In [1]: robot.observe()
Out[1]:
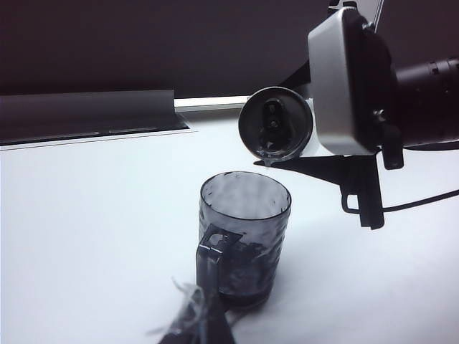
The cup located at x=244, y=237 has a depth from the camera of 9.6 in.
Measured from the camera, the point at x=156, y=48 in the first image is 26.0 in away.
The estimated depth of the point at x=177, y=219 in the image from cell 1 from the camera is 15.2 in.
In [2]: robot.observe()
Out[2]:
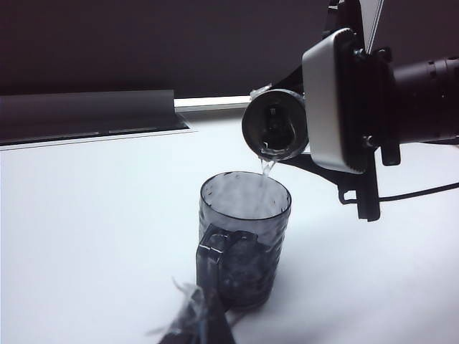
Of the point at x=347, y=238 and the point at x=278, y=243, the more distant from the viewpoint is the point at x=347, y=238.
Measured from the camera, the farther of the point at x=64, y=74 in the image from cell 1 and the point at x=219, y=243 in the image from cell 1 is the point at x=64, y=74 in the image from cell 1.
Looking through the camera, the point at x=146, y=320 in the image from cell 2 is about 10.4 in away.
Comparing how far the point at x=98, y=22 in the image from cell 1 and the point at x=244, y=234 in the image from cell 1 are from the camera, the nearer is the point at x=244, y=234 in the image from cell 1.
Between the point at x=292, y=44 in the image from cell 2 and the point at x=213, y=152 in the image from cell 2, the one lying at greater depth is the point at x=292, y=44 in the image from cell 2.
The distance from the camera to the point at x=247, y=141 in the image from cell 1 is 9.7 in.
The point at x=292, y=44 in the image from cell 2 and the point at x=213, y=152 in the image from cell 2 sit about 16.3 in from each other.
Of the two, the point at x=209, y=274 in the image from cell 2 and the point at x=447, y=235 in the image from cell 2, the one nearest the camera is the point at x=209, y=274 in the image from cell 2.
